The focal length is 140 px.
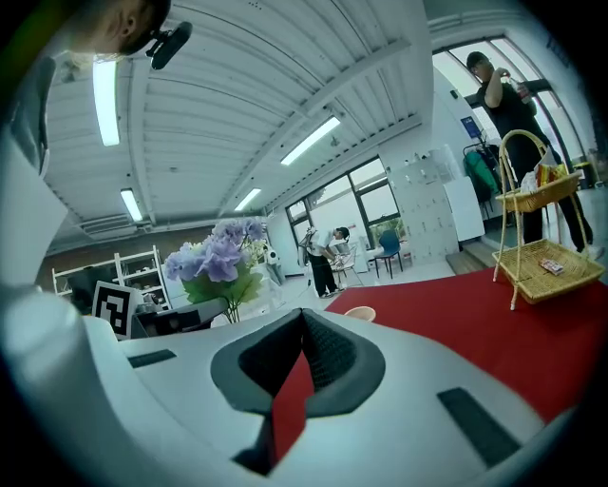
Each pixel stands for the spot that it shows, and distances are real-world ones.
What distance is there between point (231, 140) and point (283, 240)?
328.7 centimetres

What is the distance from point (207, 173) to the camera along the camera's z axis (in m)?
2.354

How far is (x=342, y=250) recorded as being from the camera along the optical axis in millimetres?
3752

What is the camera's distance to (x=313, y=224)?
172.91 inches

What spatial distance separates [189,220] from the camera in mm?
3590

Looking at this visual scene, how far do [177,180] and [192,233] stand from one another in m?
2.032

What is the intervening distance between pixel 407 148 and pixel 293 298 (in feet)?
12.789

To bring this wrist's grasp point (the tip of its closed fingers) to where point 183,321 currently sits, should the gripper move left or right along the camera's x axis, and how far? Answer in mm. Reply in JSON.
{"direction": "left", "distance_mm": 152}

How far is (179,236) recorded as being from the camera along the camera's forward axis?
3366 millimetres

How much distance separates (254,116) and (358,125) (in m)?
1.877

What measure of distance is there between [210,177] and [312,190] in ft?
8.806

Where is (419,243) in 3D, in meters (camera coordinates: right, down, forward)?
(2.026, 0.048, 2.130)

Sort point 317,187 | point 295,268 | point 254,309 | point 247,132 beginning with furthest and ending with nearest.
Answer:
point 295,268 > point 317,187 > point 247,132 > point 254,309

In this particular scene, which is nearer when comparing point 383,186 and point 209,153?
point 209,153

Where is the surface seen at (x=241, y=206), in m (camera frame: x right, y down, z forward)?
(-1.685, -0.899, 3.622)

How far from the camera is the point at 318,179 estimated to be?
3.841 m

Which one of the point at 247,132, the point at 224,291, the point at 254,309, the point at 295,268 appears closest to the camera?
the point at 224,291

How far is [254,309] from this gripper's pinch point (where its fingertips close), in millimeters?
1343

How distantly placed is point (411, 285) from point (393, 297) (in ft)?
0.294

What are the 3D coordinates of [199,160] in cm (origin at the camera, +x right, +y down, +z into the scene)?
(-179.0, -135.9, 192.3)

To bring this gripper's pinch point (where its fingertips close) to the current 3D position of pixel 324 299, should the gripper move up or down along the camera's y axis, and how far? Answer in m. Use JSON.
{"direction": "down", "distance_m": 0.968}

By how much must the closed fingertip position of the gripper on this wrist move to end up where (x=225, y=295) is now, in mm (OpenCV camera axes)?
(-118, 34, 96)

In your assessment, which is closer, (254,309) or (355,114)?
(254,309)

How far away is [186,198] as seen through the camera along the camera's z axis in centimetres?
280.0

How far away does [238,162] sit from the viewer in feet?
7.900

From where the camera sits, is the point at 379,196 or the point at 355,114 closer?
the point at 355,114

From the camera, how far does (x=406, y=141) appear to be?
87.99 inches
